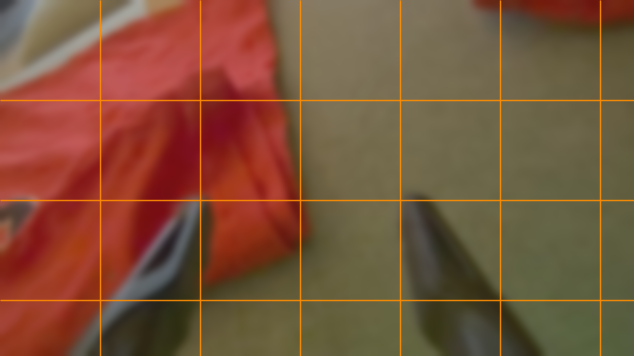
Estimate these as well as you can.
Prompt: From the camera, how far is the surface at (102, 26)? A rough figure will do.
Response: 430 mm

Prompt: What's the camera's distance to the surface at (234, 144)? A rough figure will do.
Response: 184 mm

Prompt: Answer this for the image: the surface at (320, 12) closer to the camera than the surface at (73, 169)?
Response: no

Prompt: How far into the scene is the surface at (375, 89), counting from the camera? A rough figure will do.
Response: 192 mm

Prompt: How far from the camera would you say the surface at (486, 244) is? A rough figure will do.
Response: 143 mm

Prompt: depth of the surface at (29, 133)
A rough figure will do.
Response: 296 mm

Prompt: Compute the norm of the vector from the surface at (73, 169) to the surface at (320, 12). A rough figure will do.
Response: 139 mm

